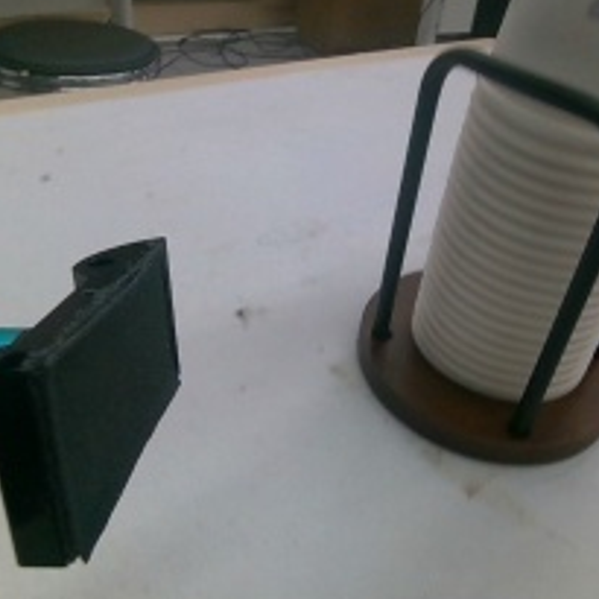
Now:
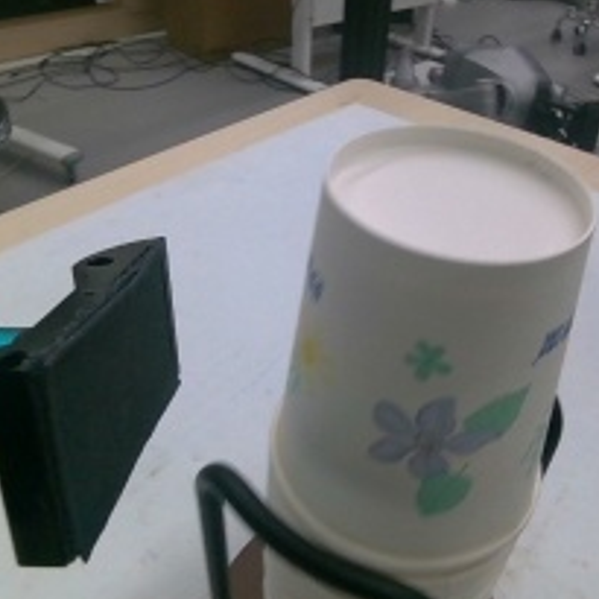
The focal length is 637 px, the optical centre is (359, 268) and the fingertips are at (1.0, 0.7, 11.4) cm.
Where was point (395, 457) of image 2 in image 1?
out of view
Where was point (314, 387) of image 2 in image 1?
out of view
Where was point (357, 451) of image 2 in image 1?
[578, 15]
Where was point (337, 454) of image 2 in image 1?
[557, 30]
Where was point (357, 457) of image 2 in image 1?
[576, 23]
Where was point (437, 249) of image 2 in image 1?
out of view
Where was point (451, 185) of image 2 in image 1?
out of view
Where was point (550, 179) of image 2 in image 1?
out of view
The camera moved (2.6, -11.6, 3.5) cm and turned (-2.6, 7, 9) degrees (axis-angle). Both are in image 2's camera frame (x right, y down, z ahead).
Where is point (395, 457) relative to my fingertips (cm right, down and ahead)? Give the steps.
In image 1: out of view, so can't triangulate
Depth ≈ 13.0 cm
Right of the camera = (x - centre x) · depth / focal length = (395 - 359) · 13.0 / 637 = 0.7 cm
Down from the camera = (y - centre y) · depth / focal length = (457 - 268) · 13.0 / 637 = 3.9 cm
Offset = (right, down, depth) - fingertips = (0.7, 3.9, 13.0) - (1.0, 0.7, 11.4) = (-0.3, 3.2, 1.6) cm
Between the fingers? no
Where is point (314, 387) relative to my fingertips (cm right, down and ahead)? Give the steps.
In image 1: out of view, so can't triangulate
Depth ≈ 13.8 cm
Right of the camera = (x - centre x) · depth / focal length = (314 - 359) · 13.8 / 637 = -1.0 cm
Down from the camera = (y - centre y) · depth / focal length = (387 - 268) · 13.8 / 637 = 2.6 cm
Offset = (right, down, depth) - fingertips = (-1.0, 2.6, 13.8) - (1.0, 0.7, 11.4) = (-2.0, 1.9, 2.4) cm
Between the fingers? no
